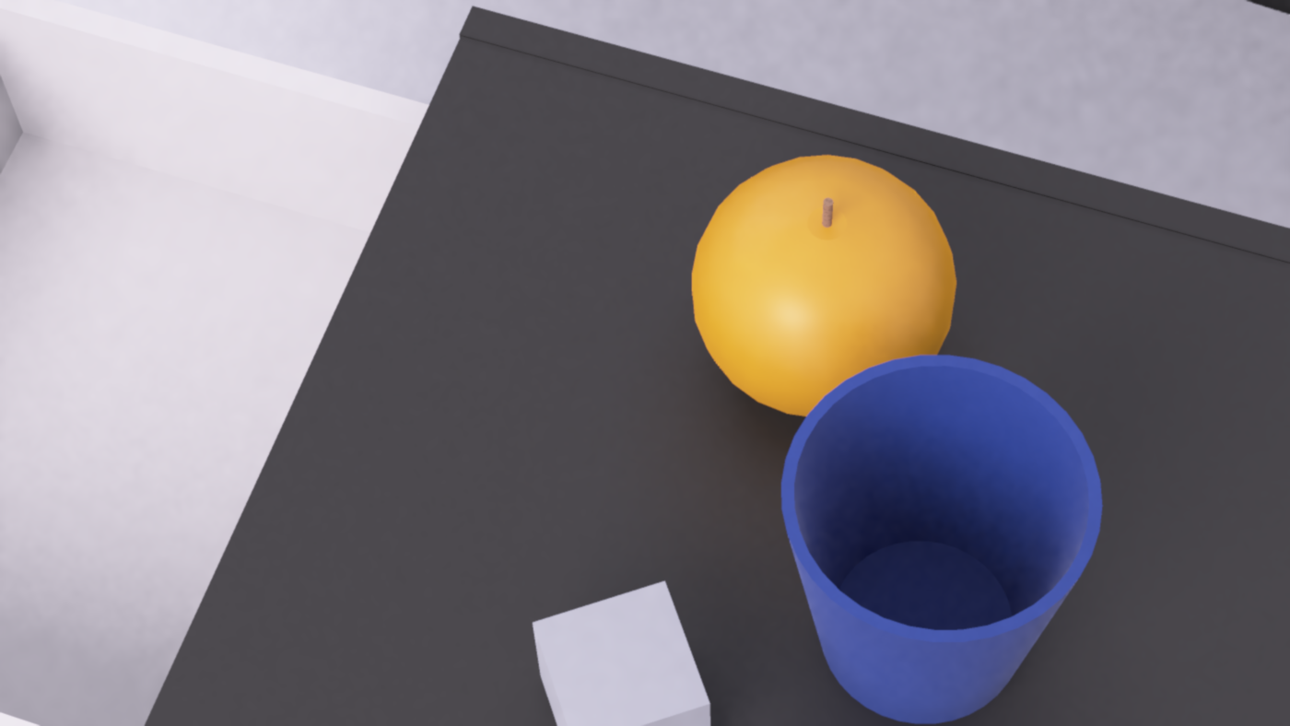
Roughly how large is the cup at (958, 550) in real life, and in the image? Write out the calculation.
Physical span ≈ 7.3 cm
Edges: (794, 439), (1052, 615)
Span in pixels = √((1052 − 794)² + (615 − 439)²) = 312 px
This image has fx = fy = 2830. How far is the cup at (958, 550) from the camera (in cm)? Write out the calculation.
Distance = focal length × physical span ÷ span in pixels = 2830 × 7.3 ÷ 312 = 66.2 cm
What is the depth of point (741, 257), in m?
0.72
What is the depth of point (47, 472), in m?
0.87
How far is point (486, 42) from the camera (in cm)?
82.0
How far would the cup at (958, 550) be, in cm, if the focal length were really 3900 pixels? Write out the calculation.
Distance = focal length × physical span ÷ span in pixels = 3900 × 7.3 ÷ 312 = 91.2 cm
